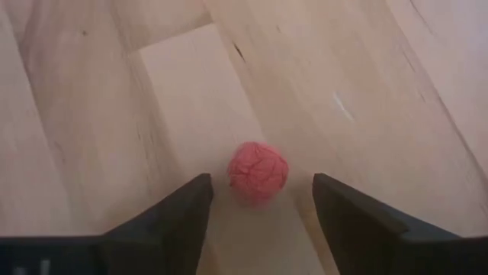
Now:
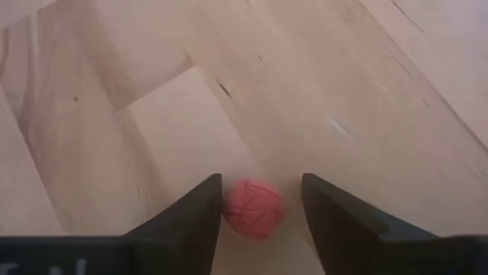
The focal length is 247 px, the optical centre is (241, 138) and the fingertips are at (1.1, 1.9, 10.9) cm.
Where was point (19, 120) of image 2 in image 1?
[20, 44]
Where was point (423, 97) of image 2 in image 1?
[421, 92]
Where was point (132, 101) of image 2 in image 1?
[144, 46]
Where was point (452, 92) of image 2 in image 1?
[448, 93]
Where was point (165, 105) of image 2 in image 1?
[178, 57]
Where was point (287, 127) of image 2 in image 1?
[295, 99]
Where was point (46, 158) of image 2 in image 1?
[42, 89]
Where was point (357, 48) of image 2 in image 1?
[369, 35]
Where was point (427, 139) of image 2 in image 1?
[419, 132]
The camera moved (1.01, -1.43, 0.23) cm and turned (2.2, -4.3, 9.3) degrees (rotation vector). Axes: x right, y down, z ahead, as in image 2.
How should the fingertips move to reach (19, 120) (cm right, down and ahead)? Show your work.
Same point in image 1: (20, 44)
Lens distortion: small
With the camera's turn undone = (20, 44) rotated by (-2.2, 4.3, -9.3) degrees = (43, 93)
Disparity in y = 93 − 120 = -27 px
Pixels from centre = 93 − 138 = -45 px
Depth = (focal length × move down − pixels from centre × move ahead) / disparity = (247 × (-1.43) − (-45) × 0.23) / (-27) = (-353.21 − (-10.35)) / (-27) = -342.86 / (-27) = 12.7 cm
Right of the camera ≈ -11.6 cm
Down from the camera ≈ -0.9 cm
From the fingertips = (right, down, depth) − fingertips = (-11.6, -0.9, 12.7) − (1.1, 1.9, 10.9) = (-12.7, -2.8, 1.8) cm
Between the fingers? no
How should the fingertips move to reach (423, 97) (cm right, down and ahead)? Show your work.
Same point in image 1: (421, 92)
Lens distortion: small
With the camera's turn undone = (421, 92) rotated by (-2.2, 4.3, -9.3) degrees = (439, 68)
Disparity in y = 68 − 97 = -29 px
Pixels from centre = 68 − 138 = -70 px
Depth = (focal length × move down − pixels from centre × move ahead) / disparity = (247 × (-1.43) − (-70) × 0.23) / (-29) = (-353.21 − (-16.1)) / (-29) = -337.11 / (-29) = 11.6 cm
Right of the camera = (x − centre x) × depth / focal length = (423 − 241) × 11.6 / 247 = 8.5 cm
Down from the camera = (y − centre y) × depth / focal length = (97 − 138) × 11.6 / 247 = -1.9 cm
From the fingertips = (right, down, depth) − fingertips = (8.5, -1.9, 11.6) − (1.1, 1.9, 10.9) = (7.4, -3.8, 0.7) cm
Between the fingers? no
